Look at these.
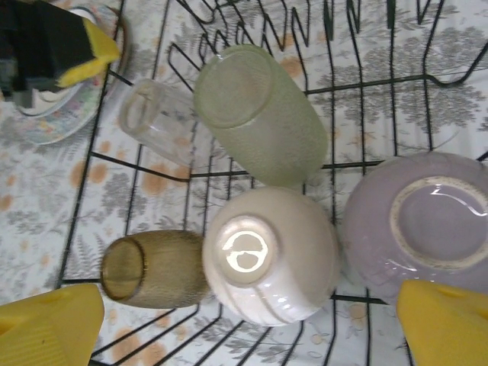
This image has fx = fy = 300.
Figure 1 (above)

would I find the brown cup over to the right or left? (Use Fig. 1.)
left
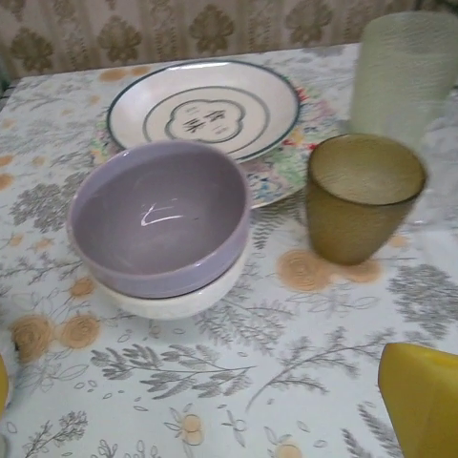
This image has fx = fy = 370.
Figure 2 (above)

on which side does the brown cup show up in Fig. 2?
right
